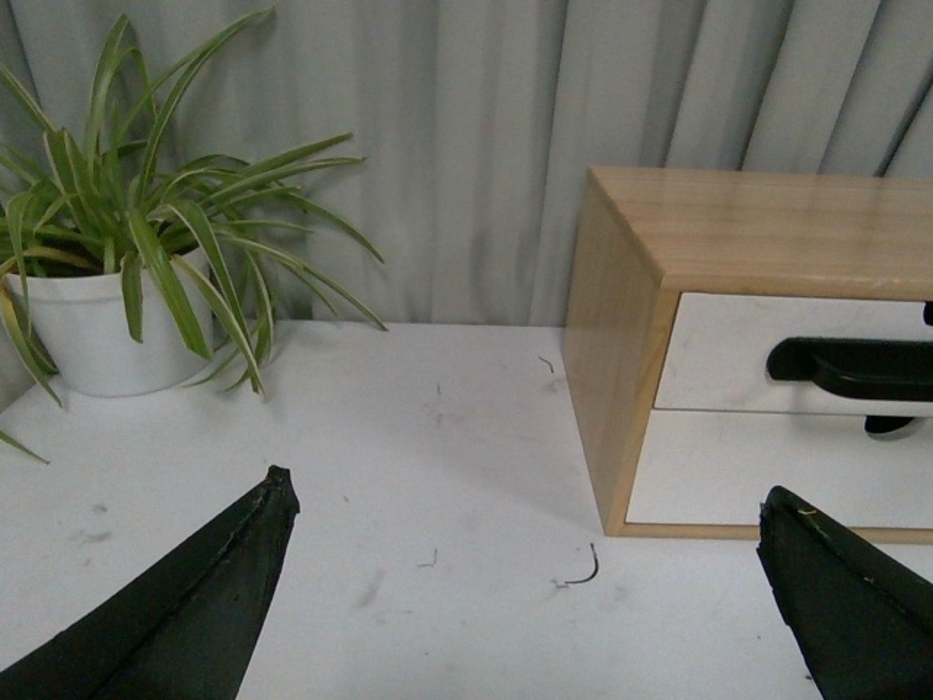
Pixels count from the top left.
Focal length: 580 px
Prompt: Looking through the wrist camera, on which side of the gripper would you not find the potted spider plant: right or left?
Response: right

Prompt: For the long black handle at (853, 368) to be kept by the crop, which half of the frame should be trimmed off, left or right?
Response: left

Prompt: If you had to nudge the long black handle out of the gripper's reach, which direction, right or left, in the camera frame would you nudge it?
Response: right

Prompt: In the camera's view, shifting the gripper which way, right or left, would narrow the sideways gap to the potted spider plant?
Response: left

